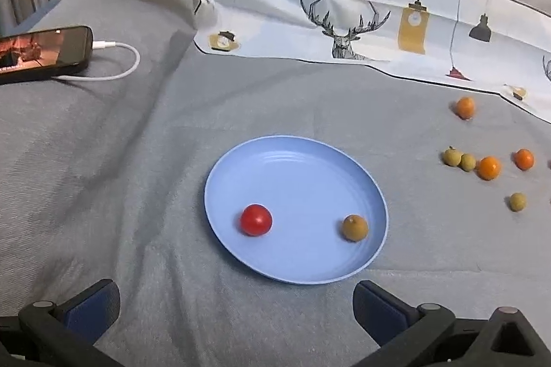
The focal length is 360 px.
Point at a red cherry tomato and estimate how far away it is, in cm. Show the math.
Location: (255, 219)
Endpoints: (238, 220), (272, 220)
Size in the image = 272 − 238 = 34 px
Actual size ≈ 3.4 cm
Depth = focal length × actual size / size in the image = 360 × 3.4 / 34 = 36.0 cm
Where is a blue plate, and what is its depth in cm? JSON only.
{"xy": [297, 154], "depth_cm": 43.5}
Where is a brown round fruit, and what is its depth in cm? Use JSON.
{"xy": [354, 227], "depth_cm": 36.1}
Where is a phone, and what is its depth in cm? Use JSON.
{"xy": [12, 60], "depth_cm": 26.3}
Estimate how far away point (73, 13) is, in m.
0.340
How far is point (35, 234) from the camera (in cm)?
22.2
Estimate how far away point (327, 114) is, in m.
0.517
